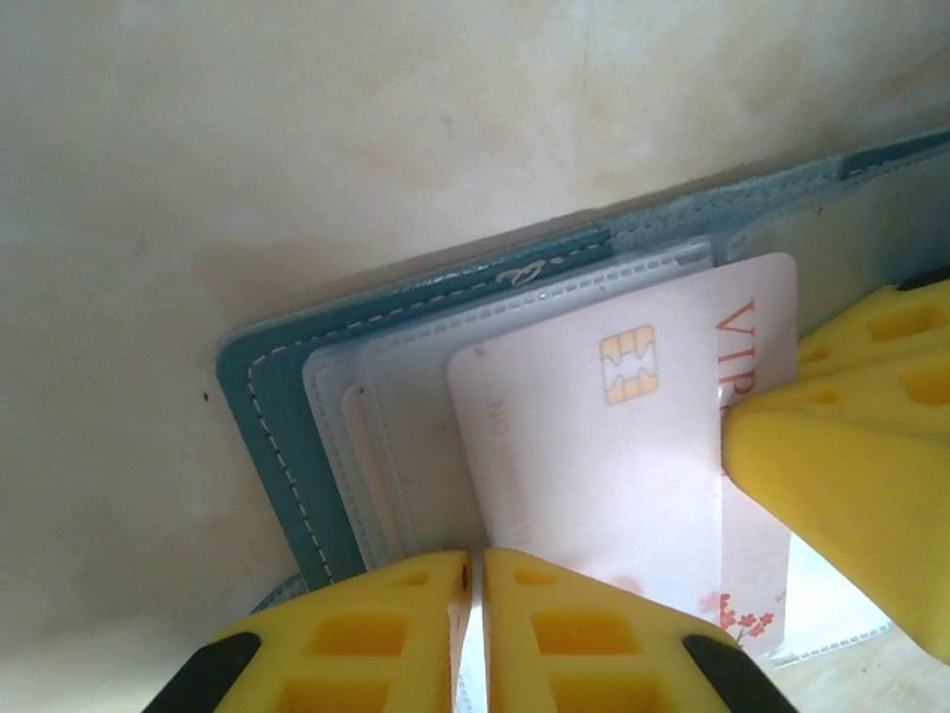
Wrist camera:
- Vertical direction from the tool axis to the VIP credit card at pixel [594, 476] in wrist view: up
- the teal card holder at pixel [269, 418] horizontal side vs hand: left
- the VIP credit card at pixel [594, 476] horizontal offset from tool tip: 1.9 cm to the right
- the VIP credit card at pixel [594, 476] along-axis offset from the jaw tips: 0.5 cm
